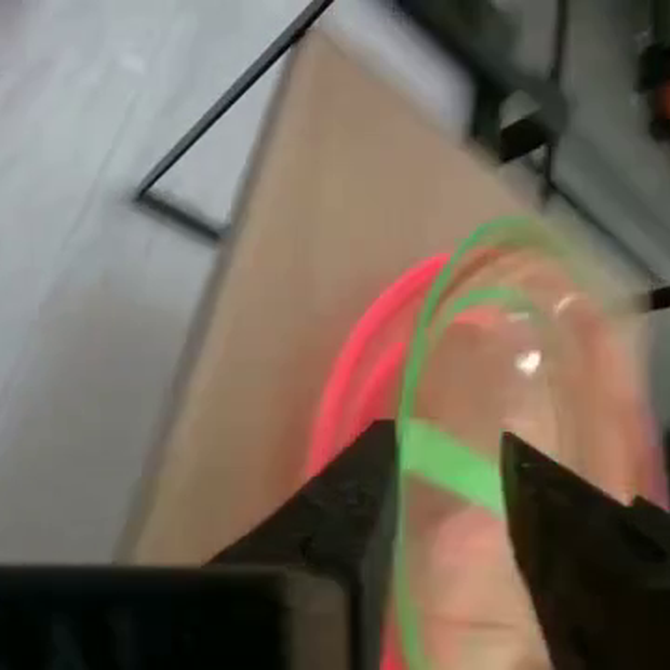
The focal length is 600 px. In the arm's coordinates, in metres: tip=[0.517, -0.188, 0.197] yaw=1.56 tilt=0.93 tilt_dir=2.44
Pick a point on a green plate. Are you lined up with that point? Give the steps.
Green plate: pixel (434, 373)
Where the gripper would land if lowered vertically: (299, 459)
Offset right in the picture ≈ 0.040 m
Offset up in the picture ≈ 0.026 m
Picture right, in the arm's axes = (cos(yaw), sin(yaw)) = (cos(1.56), sin(1.56)) = (0.011, 1.000)
Picture up, in the arm's axes = (-sin(yaw), cos(yaw)) = (-1.000, 0.011)
Move = offset right × picture right + offset up × picture up = 0.040 × (0.011, 1.000) + 0.026 × (-1.000, 0.011) = (-0.026, 0.040) m
New position = tip + move = (0.517, -0.188) + (-0.026, 0.040) = (0.491, -0.148) m
Distance to move = √((-0.026)² + 0.040²) = 0.048 m
Lined up (within 0.02 m)? 0.048 ≥ 0.02, so no
